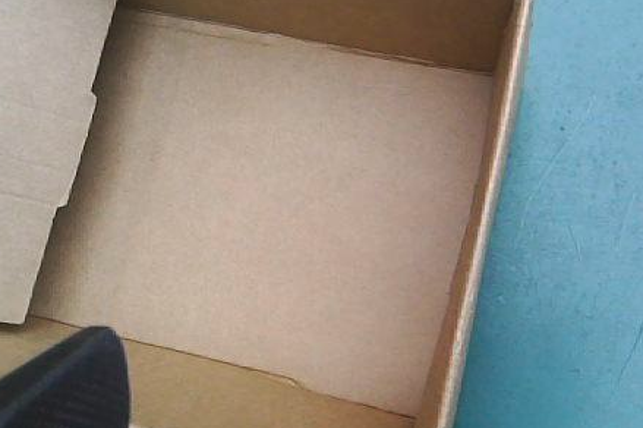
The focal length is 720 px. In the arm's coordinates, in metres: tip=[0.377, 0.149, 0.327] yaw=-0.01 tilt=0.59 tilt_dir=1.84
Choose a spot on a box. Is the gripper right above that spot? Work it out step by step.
Box: at (276, 219)
Where the gripper would land: (483, 357)
Error right in the image: about -0.108 m
Error up in the image: about 0.068 m
Image right, in the arm's axes = (cos(yaw), sin(yaw)) = (cos(-0.01), sin(-0.01)) = (1.000, -0.010)
Image up, in the arm's axes = (-sin(yaw), cos(yaw)) = (0.010, 1.000)
Move = error right * image right + error up * image up = -0.108 * (1.000, -0.010) + 0.068 * (0.010, 1.000) = (-0.107, 0.069) m
New position = tip + move = (0.377, 0.149) + (-0.107, 0.069) = (0.270, 0.218) m
Distance to move = sqrt((-0.107)^2 + 0.069^2) = 0.127 m
Lined up (within 0.02 m)? 0.127 >= 0.02, so no
